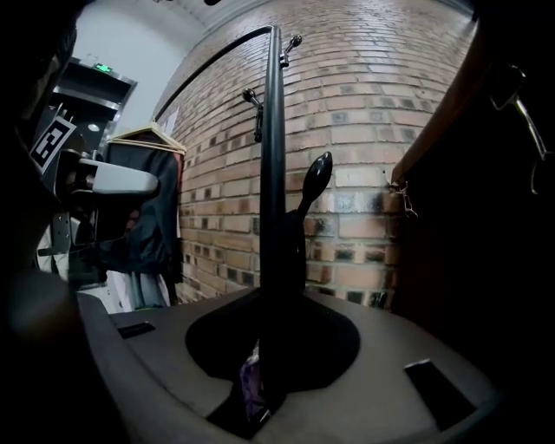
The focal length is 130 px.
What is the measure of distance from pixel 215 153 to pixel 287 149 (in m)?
0.33

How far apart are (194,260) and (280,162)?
0.62 metres

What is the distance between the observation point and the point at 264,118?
12.0 cm

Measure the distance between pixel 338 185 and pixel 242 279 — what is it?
0.42 m

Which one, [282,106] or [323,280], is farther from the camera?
[323,280]

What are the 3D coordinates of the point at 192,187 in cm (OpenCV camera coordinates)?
(-40.2, -16.2, 55.2)

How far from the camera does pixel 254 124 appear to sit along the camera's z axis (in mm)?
412

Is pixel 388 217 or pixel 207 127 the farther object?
pixel 207 127

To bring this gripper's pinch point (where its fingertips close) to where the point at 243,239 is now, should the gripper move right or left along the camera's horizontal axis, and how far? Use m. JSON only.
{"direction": "left", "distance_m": 0.107}

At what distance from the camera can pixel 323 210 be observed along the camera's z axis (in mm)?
321

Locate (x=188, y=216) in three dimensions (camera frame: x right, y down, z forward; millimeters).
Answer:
(-428, -27, 562)

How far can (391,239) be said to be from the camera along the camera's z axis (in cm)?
25.4

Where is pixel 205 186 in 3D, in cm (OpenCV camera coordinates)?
(-30.4, -14.9, 50.8)

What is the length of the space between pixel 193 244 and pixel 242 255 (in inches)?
11.60

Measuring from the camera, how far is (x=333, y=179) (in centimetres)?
31.1

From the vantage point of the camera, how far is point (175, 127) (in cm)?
71.8

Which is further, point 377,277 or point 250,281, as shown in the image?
point 250,281

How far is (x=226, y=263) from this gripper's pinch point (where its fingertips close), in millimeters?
406

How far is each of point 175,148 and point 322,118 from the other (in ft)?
2.41

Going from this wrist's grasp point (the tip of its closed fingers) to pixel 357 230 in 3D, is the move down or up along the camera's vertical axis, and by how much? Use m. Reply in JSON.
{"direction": "up", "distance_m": 0.033}

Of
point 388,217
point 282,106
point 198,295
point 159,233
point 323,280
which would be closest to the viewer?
point 282,106

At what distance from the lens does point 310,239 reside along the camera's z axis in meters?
0.34

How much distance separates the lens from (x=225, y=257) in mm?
460

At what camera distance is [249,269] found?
0.41 meters

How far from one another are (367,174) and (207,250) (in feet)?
1.98

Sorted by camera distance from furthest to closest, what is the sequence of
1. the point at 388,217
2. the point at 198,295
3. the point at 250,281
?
the point at 198,295 > the point at 250,281 > the point at 388,217

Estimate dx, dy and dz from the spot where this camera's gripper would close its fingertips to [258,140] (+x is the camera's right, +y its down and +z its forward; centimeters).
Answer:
(-1.5, -14.8, 3.1)
